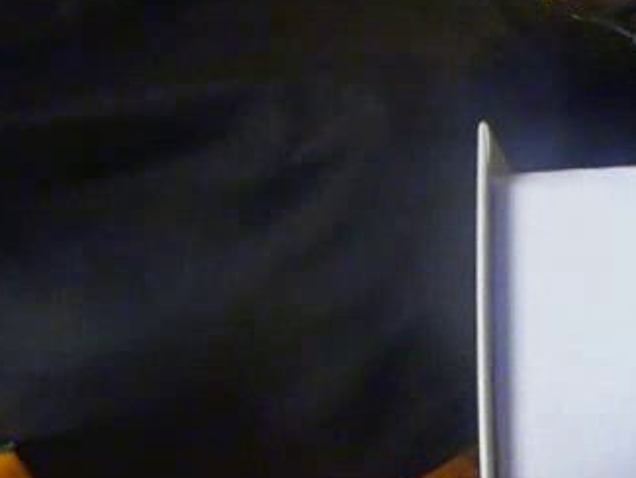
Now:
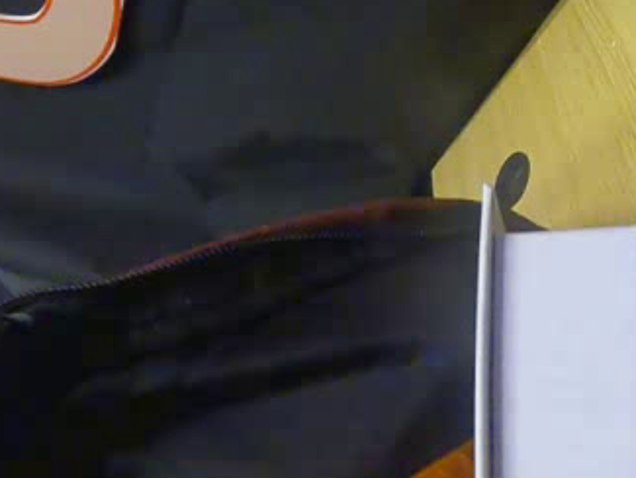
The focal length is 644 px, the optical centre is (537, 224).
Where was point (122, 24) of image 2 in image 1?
out of view
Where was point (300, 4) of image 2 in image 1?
out of view
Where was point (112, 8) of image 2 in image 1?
out of view
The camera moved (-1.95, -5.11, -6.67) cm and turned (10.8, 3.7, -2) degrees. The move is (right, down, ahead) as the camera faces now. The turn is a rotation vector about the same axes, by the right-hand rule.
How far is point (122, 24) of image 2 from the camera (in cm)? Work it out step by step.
In image 1: out of view, so can't triangulate
Estimated depth ≈ 44.3 cm
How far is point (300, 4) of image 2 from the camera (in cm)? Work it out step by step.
In image 1: out of view, so can't triangulate
Estimated depth ≈ 49.3 cm
